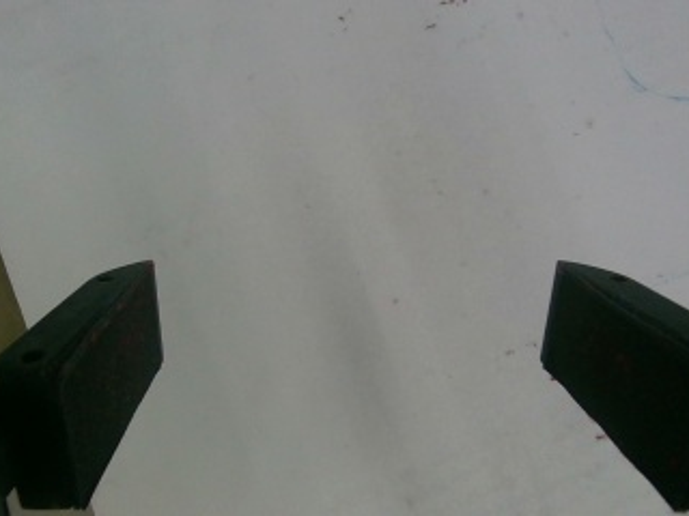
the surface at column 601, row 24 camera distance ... 224 mm
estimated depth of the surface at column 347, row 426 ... 214 mm
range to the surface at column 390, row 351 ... 216 mm
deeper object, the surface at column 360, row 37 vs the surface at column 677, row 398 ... The surface at column 360, row 37
